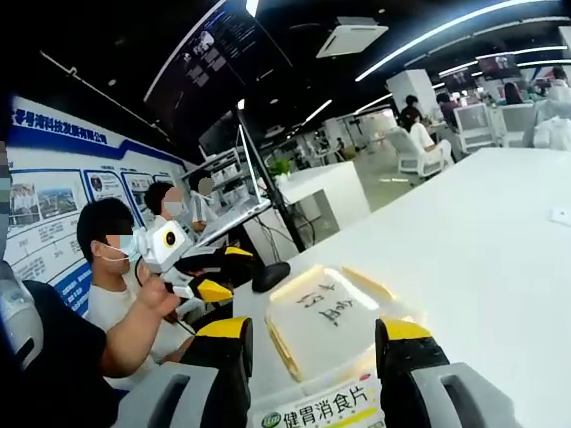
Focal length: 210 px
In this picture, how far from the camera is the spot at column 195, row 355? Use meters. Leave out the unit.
0.07
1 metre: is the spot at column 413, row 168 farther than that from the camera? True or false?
True.
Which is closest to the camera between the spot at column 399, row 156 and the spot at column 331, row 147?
spot at column 399, row 156
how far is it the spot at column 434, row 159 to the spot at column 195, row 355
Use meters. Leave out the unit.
2.60
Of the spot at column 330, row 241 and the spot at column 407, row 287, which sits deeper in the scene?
spot at column 330, row 241
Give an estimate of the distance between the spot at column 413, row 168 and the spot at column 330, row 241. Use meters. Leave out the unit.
2.04
